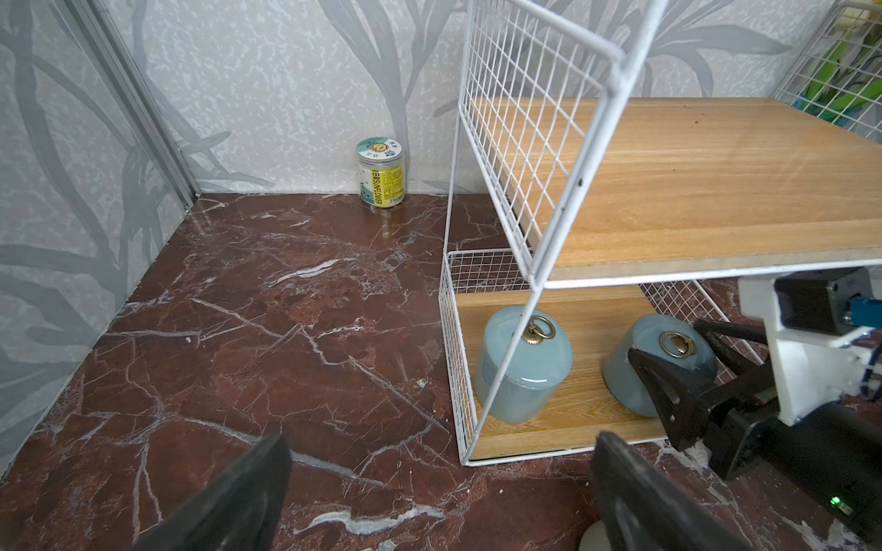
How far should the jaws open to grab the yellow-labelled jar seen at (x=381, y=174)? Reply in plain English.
Something like 77 millimeters.
